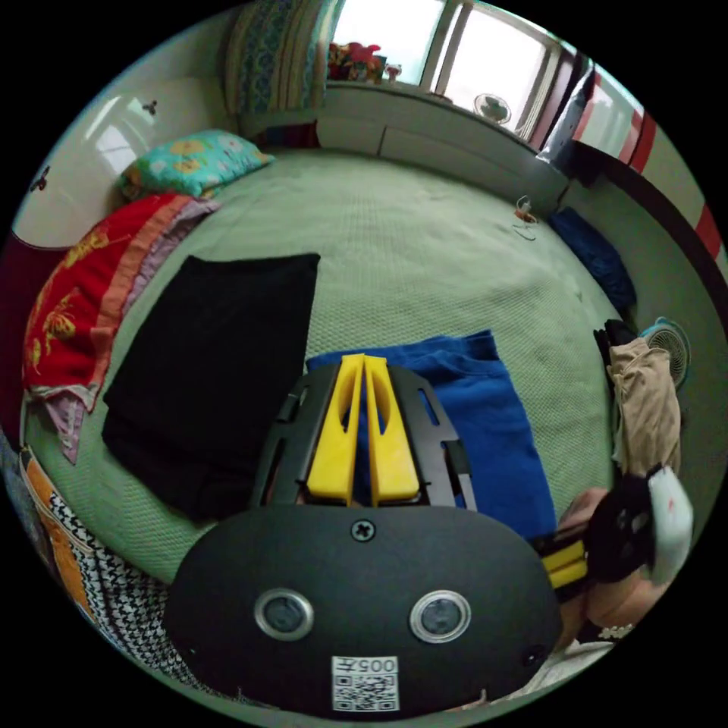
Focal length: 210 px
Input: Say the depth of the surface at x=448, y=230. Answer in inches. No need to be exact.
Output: about 21 inches
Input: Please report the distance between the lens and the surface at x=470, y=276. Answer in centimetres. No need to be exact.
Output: about 43 centimetres
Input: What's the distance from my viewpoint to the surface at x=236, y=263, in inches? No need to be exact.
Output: about 13 inches
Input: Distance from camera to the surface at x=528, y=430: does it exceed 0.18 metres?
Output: yes
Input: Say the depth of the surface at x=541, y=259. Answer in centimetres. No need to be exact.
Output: about 65 centimetres
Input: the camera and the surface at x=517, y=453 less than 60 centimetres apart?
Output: yes
